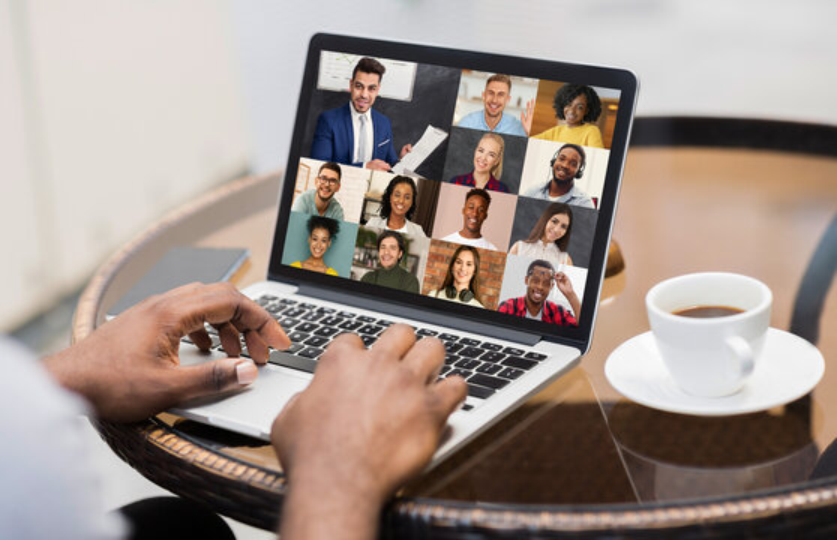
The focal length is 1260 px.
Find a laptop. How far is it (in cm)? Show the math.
Location: (438, 219)
Edges: (204, 422), (623, 71)
Span in the image = sqrt((623 - 204)^2 + (422 - 71)^2) = 547 px
True span ≈ 41.5 cm
Depth = focal length * true span / span in the image = 1260 * 41.5 / 547 = 95.6 cm
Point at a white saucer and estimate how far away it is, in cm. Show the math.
Location: (756, 395)
Edges: (608, 380), (824, 371)
Span in the image = sqrt((824 - 608)^2 + (380 - 371)^2) = 216 px
True span ≈ 14.6 cm
Depth = focal length * true span / span in the image = 1260 * 14.6 / 216 = 85.2 cm
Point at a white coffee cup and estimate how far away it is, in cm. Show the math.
Location: (711, 336)
Edges: (707, 273), (714, 396)
Span in the image = sqrt((714 - 707)^2 + (396 - 273)^2) = 123 px
True span ≈ 8.0 cm
Depth = focal length * true span / span in the image = 1260 * 8.0 / 123 = 82.0 cm
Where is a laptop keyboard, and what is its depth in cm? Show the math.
Location: (336, 321)
Edges: (183, 339), (537, 363)
Span in the image = sqrt((537 - 183)^2 + (363 - 339)^2) = 355 px
True span ≈ 25.8 cm
Depth = focal length * true span / span in the image = 1260 * 25.8 / 355 = 91.6 cm
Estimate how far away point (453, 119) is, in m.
0.968
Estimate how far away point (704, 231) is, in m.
1.152
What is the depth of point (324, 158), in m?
1.013
